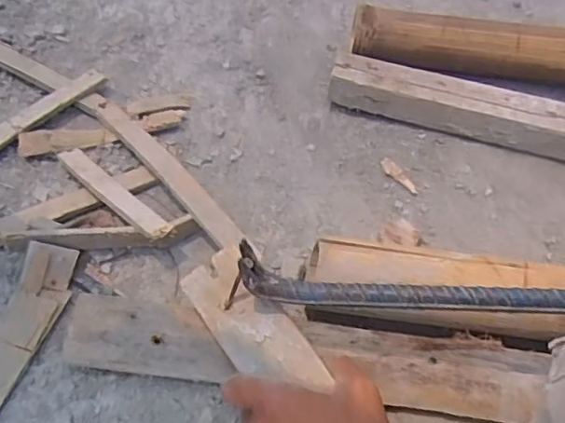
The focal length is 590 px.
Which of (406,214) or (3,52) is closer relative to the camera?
(406,214)

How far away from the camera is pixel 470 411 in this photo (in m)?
0.48

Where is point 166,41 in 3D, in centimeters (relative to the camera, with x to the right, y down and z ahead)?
(-14.6, -21.4, 73.8)

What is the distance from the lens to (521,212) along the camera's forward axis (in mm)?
612

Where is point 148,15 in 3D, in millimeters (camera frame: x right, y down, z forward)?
(-176, -258, 770)

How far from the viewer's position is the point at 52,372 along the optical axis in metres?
0.50

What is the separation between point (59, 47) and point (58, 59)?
2.1cm

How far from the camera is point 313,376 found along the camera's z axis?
17.23 inches

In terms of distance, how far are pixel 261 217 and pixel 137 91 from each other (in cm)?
22.8

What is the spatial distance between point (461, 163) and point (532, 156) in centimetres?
8.3

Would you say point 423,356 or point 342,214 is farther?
point 342,214

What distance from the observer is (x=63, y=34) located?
73.5cm

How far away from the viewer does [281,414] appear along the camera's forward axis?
1.306 ft

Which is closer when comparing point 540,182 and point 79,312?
point 79,312

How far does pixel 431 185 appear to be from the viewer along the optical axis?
62.4 centimetres

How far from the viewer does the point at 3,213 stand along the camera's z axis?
57.7 cm

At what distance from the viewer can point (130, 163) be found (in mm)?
626

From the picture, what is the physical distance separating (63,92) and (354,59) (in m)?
0.33

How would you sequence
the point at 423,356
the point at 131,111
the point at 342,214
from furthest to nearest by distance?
1. the point at 131,111
2. the point at 342,214
3. the point at 423,356

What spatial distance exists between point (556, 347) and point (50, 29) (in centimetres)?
67.5

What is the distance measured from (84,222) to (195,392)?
0.19m

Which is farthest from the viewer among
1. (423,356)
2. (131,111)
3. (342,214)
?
(131,111)

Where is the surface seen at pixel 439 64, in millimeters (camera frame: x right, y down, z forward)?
(186, -173, 692)
